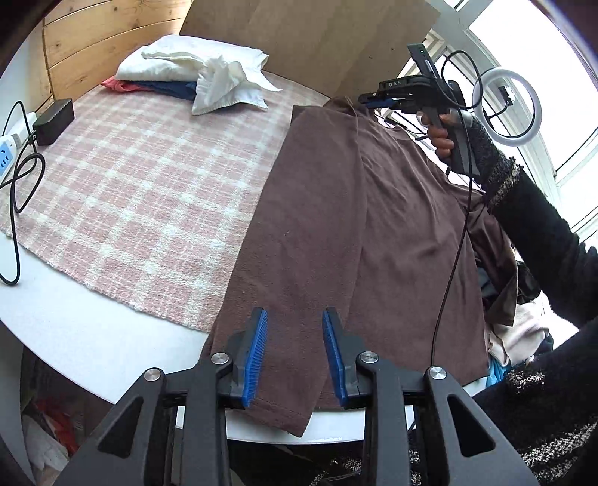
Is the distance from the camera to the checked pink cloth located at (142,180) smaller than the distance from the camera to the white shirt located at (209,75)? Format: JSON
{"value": true}
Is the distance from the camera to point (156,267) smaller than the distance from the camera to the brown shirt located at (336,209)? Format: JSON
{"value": true}
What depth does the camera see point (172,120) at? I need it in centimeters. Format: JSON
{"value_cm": 23.0}
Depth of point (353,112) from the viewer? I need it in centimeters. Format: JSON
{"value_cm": 38.2}
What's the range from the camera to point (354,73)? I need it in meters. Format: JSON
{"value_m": 0.404}
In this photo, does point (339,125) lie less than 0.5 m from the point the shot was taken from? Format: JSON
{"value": true}
